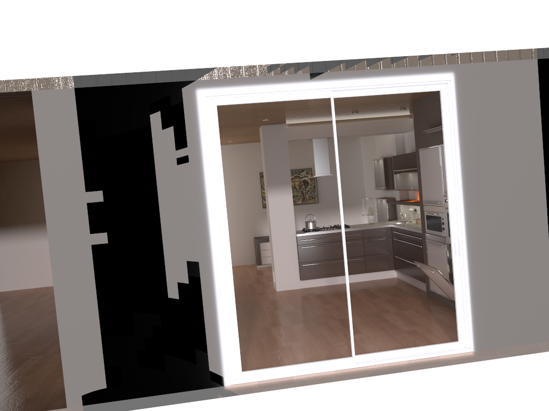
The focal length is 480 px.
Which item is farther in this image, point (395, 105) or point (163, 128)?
point (395, 105)

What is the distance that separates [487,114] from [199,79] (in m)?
2.66

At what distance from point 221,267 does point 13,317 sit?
5.16 m

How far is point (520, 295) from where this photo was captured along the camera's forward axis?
4.53m

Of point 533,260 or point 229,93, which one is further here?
point 533,260

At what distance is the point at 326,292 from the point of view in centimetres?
738

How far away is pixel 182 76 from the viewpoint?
4082 mm

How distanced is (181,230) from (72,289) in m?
1.04

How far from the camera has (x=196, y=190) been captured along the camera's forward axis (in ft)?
13.6

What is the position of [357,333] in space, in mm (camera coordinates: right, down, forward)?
(931, 1434, 5310)

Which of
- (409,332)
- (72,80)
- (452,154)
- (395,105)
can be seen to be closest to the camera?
(72,80)

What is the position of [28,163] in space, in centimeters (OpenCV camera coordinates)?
(-517, -88, 1000)

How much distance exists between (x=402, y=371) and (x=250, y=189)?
21.9 ft

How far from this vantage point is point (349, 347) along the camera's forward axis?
4899 mm

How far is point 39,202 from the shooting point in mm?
10047

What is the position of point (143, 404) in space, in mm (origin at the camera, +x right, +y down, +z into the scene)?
(-1136, 1738, 4137)

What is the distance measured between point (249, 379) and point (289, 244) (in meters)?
3.65

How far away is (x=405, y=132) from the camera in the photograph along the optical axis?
8278mm

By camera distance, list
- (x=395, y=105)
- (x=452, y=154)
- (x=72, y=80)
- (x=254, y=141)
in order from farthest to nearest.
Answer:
1. (x=254, y=141)
2. (x=395, y=105)
3. (x=452, y=154)
4. (x=72, y=80)

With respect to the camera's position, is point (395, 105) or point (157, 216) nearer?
point (157, 216)

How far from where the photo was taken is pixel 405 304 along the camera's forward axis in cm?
629

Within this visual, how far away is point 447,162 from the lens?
4455 millimetres

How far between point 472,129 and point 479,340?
78.5 inches
